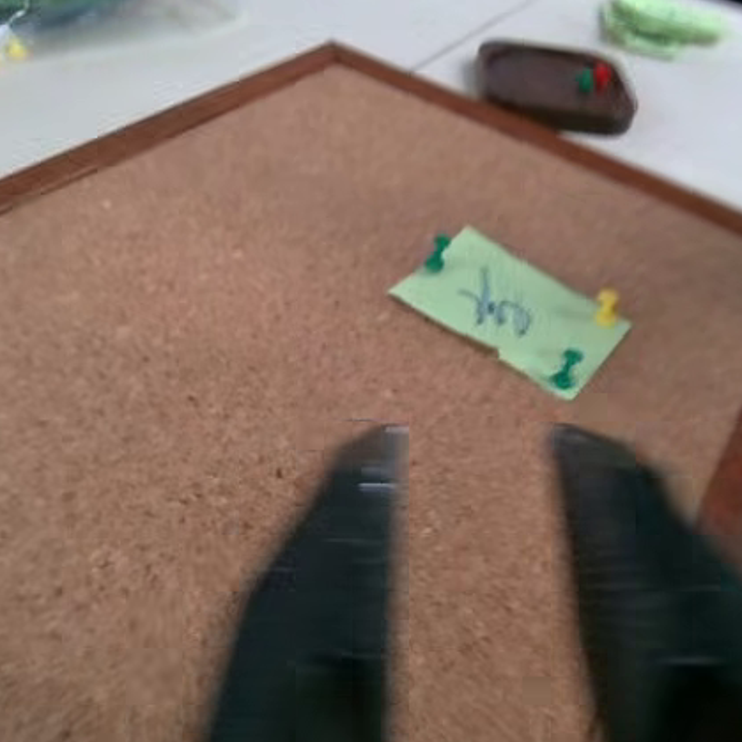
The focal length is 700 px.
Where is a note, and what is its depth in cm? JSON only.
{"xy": [489, 294], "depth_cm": 26.3}
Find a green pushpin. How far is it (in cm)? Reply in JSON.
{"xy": [564, 379], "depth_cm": 23.3}
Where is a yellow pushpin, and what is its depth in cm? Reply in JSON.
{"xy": [608, 300], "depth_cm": 25.5}
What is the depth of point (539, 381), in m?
0.235
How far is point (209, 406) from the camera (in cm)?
21.1
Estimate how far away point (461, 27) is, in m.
0.481
